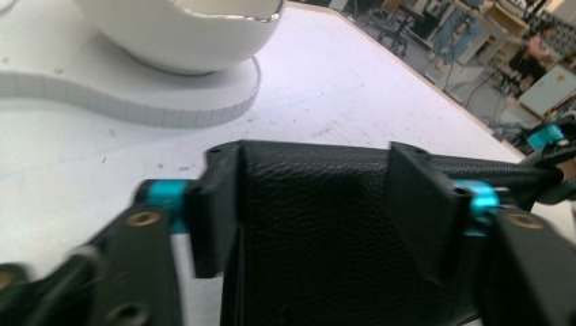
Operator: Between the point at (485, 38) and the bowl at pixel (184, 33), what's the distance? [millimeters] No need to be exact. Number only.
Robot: 3399
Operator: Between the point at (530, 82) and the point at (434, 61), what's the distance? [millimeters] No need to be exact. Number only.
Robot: 1154
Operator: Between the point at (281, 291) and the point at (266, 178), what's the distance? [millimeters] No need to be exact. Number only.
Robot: 40
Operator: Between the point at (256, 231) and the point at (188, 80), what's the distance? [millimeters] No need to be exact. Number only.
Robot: 149
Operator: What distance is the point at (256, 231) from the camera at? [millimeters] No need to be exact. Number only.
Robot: 96
